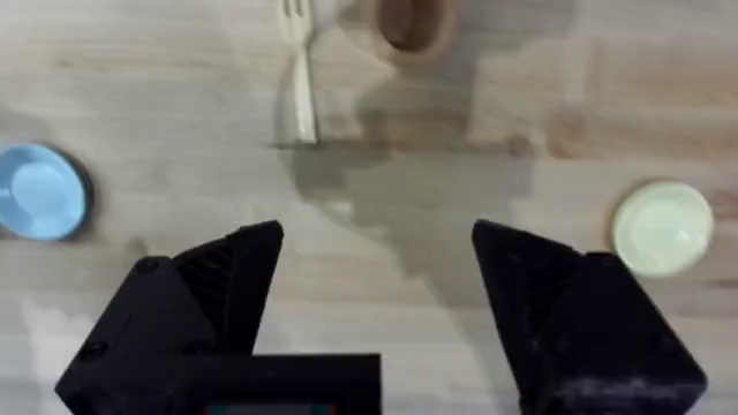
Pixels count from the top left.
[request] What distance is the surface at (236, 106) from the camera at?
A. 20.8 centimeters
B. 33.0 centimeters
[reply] B
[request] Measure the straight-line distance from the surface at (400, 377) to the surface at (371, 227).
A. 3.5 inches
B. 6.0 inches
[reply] B
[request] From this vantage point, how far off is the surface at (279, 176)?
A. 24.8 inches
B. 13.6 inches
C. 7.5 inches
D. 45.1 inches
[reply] B
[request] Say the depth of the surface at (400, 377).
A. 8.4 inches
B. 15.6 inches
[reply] B
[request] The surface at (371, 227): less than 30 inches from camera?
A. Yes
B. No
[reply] A
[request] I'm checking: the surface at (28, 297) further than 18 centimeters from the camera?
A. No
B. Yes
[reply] B
